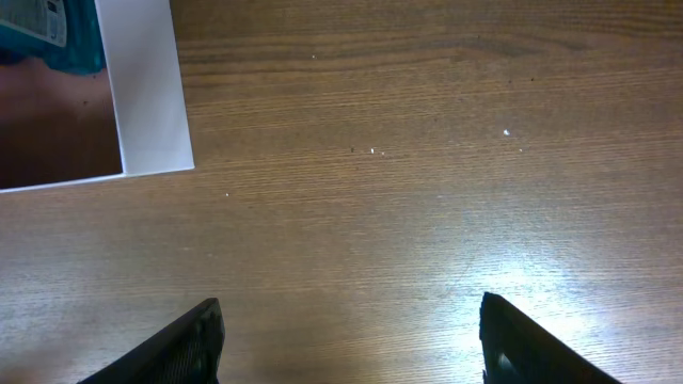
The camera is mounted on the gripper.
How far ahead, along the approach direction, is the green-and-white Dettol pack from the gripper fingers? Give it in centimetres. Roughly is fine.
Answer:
17 cm
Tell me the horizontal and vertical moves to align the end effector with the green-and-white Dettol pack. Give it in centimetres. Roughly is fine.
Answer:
19 cm left, 8 cm up
